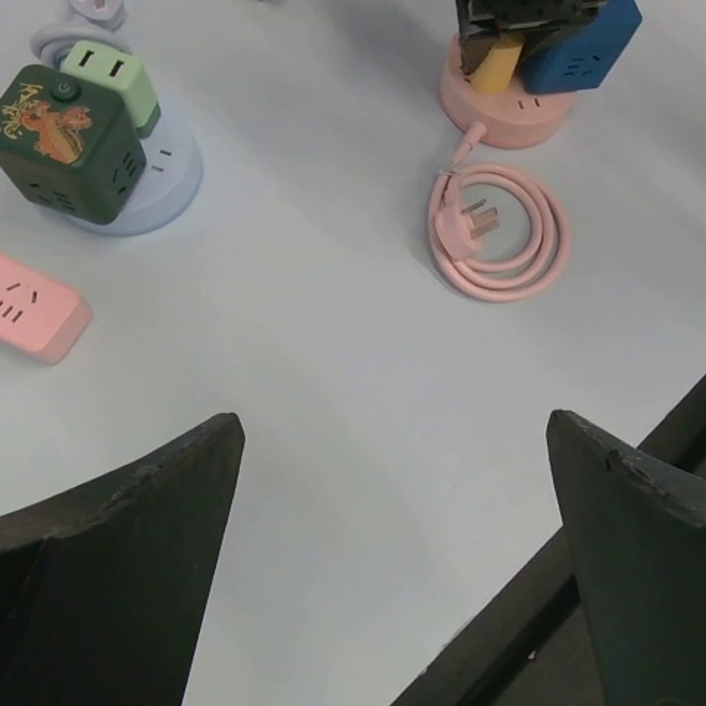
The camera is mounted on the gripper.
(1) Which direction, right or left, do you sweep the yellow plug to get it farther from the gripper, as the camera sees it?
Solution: Right
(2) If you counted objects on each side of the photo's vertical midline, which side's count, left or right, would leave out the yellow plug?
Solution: Left
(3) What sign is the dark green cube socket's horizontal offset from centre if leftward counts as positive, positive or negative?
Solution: Positive
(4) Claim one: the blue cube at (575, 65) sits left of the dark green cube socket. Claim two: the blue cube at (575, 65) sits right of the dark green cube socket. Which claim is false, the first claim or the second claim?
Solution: The first claim
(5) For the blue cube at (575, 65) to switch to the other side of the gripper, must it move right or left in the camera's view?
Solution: Left
